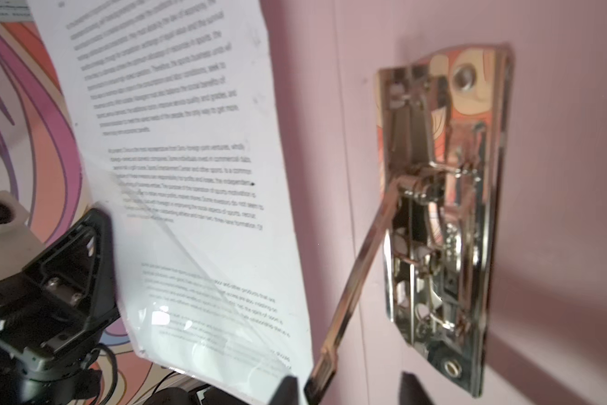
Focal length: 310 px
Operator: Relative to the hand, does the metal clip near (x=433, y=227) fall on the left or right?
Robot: Right.
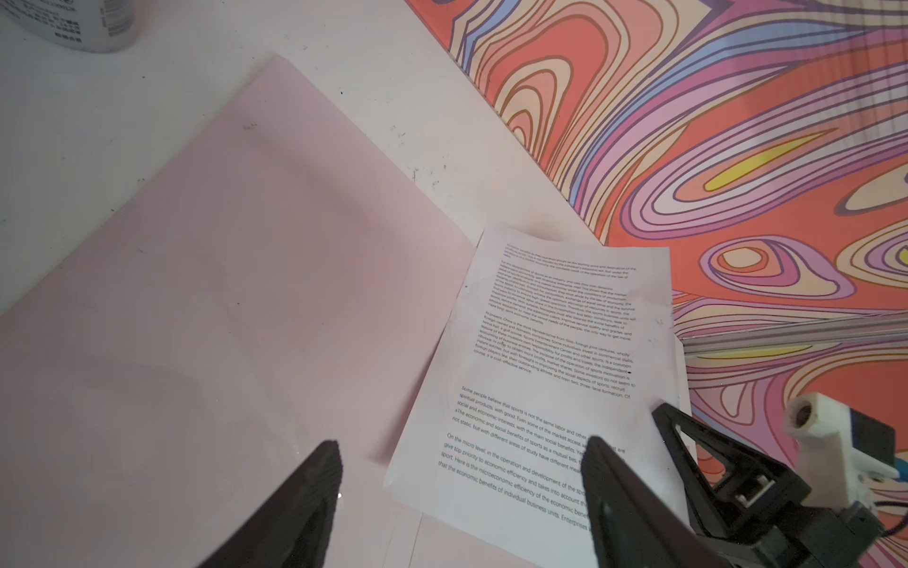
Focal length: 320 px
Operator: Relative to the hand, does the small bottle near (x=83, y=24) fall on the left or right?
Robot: Left.
